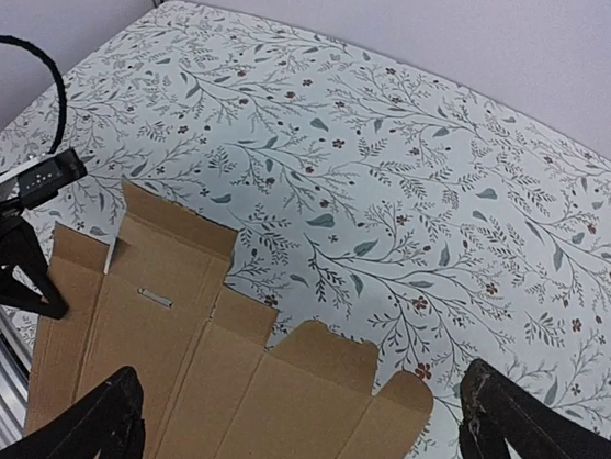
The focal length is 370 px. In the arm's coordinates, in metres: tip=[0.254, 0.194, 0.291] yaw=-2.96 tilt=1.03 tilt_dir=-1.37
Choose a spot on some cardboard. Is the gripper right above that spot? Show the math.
Cardboard: pixel (225, 399)
Going straight down, the gripper lands at: (314, 410)
Gap right in the image ≈ -0.069 m
Gap up in the image ≈ 0.009 m
Image right, in the arm's axes = (cos(yaw), sin(yaw)) = (cos(-2.96), sin(-2.96)) = (-0.984, -0.181)
Image up, in the arm's axes = (-sin(yaw), cos(yaw)) = (0.181, -0.984)
Move = gap right × image right + gap up × image up = -0.069 × (-0.984, -0.181) + 0.009 × (0.181, -0.984) = (0.070, 0.004) m
New position = tip + move = (0.254, 0.194) + (0.070, 0.004) = (0.324, 0.198) m
Distance to move = √(0.070² + 0.004²) = 0.070 m
Lined up (within 0.02 m)? 0.070 ≥ 0.02, so no
